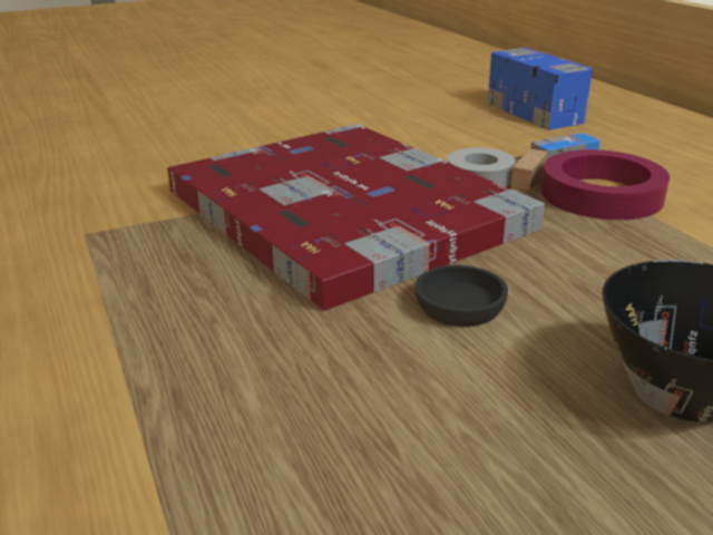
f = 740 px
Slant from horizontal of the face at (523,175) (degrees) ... 90
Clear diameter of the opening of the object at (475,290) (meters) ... 0.05
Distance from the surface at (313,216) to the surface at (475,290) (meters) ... 0.14
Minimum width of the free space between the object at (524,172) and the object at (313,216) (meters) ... 0.04
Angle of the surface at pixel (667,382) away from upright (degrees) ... 24
